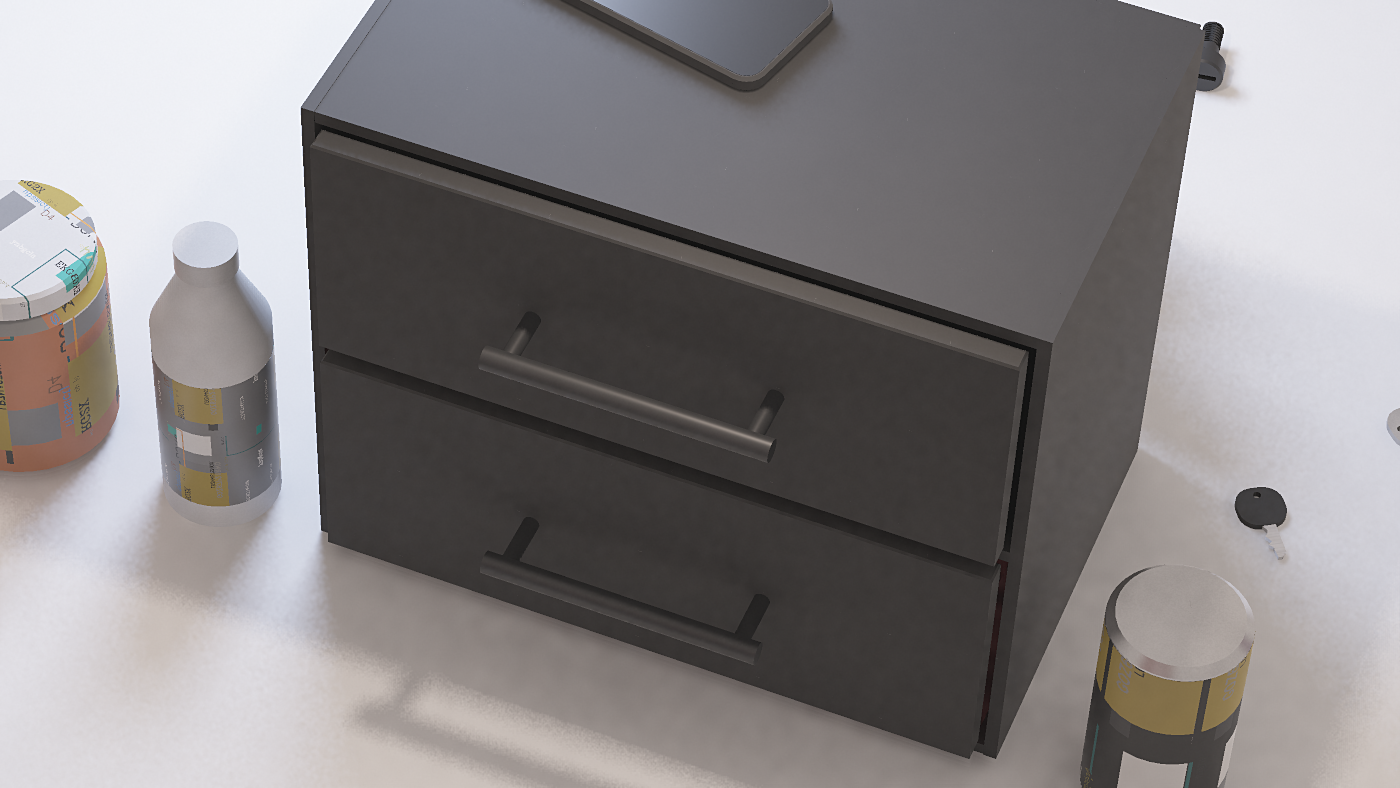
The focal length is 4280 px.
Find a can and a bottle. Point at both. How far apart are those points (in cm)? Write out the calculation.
Can: at (1168, 681), depth: about 185.6 cm
Bottle: at (215, 383), depth: about 197.6 cm
Gap across the image: about 44.7 cm
Depth gap = 197.6 - 185.6 = 12.0 cm
Distance = sqrt(gap across the image^2 + depth gap^2) = sqrt(44.7^2 + 12.0^2) = 46.3 cm
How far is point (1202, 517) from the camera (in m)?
2.076
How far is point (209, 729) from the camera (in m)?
1.967
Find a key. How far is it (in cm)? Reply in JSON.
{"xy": [1263, 514], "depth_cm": 207.4}
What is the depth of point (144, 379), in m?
2.114
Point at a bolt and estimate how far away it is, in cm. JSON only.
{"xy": [1211, 58], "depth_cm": 226.6}
